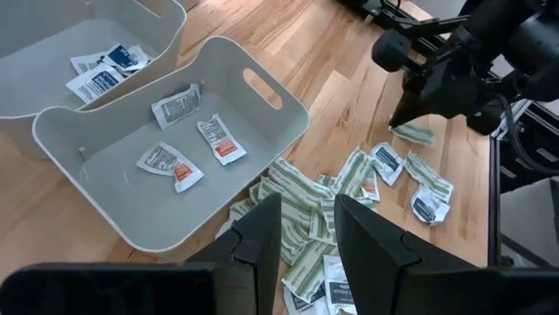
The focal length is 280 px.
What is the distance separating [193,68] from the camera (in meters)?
0.298

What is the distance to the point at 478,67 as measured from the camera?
12.96 inches

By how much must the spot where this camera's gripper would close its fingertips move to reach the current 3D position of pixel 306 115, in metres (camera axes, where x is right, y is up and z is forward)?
(0.014, 0.062, 0.172)

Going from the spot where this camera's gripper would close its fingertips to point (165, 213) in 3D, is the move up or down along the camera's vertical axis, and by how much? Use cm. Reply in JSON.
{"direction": "down", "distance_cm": 3.3}

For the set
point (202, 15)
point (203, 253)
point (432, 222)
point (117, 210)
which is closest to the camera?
point (203, 253)

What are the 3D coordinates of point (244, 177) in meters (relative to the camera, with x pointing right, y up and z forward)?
(-0.040, -0.019, 0.314)

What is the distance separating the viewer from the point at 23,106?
0.882 ft

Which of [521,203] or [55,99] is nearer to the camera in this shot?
[55,99]

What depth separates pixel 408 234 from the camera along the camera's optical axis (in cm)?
7.1

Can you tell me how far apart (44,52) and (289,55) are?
0.305 meters

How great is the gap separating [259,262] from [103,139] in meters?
0.264

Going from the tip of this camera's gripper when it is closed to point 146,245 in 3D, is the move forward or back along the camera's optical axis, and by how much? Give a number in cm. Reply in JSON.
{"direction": "forward", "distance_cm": 14.1}

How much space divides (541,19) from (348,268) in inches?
13.14

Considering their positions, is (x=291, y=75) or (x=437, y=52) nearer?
(x=437, y=52)

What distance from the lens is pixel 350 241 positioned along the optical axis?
0.281 ft

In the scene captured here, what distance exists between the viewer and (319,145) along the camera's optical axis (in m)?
0.376

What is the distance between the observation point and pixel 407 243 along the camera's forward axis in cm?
6.6

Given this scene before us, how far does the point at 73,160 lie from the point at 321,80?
33.4 centimetres

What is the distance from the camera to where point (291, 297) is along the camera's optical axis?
0.270 meters

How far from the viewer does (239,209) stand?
29.7 cm

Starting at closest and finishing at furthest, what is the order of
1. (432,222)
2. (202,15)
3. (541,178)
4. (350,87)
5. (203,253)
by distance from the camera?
1. (203,253)
2. (432,222)
3. (202,15)
4. (350,87)
5. (541,178)

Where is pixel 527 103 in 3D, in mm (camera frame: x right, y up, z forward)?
(455, 103, 517)

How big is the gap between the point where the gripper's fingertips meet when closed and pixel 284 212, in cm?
20.4

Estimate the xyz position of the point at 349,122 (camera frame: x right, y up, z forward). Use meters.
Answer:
(0.101, 0.054, 0.416)

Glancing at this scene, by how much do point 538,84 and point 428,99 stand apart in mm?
97

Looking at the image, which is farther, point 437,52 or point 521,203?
point 521,203

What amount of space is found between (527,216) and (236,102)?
2.188 metres
